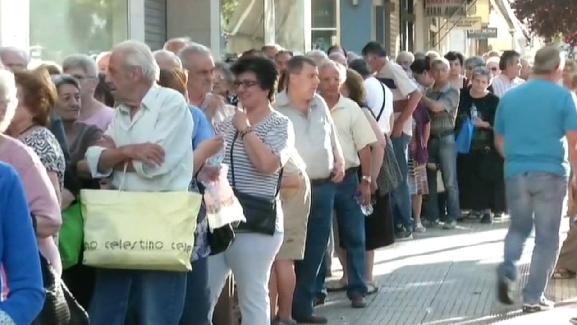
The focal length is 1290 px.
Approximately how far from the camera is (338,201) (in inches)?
372

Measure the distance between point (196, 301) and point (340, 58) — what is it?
19.1ft

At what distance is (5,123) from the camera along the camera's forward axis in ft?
14.0

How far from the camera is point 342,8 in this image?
25.0m

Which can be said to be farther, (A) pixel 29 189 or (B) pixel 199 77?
(B) pixel 199 77

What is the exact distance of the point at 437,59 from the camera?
14.9 meters

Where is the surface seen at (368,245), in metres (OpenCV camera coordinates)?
(0.63, 0.65, 10.15)

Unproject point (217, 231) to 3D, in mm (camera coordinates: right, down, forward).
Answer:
(-359, 345, 6480)

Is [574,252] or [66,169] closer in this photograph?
[66,169]

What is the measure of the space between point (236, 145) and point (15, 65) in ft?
5.02

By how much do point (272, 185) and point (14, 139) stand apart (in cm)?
271

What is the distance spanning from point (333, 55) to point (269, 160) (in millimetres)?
5218

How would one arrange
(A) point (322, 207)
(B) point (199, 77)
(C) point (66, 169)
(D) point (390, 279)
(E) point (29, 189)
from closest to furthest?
(E) point (29, 189), (C) point (66, 169), (B) point (199, 77), (A) point (322, 207), (D) point (390, 279)

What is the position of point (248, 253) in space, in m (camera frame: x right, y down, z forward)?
(-0.22, 0.50, 7.13)

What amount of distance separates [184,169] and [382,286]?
501 centimetres

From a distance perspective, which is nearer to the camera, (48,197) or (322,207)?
(48,197)

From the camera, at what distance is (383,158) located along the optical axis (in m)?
10.1

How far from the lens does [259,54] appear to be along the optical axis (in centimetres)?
773

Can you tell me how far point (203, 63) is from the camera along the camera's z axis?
741 cm

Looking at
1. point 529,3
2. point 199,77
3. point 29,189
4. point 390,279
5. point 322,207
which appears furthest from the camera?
point 529,3

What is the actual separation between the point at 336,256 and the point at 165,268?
6.62m

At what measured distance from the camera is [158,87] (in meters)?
6.13

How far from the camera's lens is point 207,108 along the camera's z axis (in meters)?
7.58
